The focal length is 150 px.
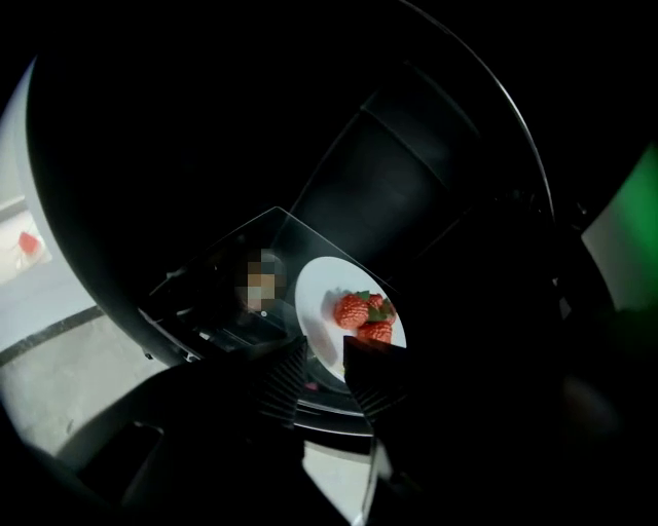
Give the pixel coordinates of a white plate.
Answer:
[323, 299]

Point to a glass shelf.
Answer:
(272, 241)

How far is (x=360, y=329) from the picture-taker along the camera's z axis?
130 mm

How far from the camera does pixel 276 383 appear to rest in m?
0.06
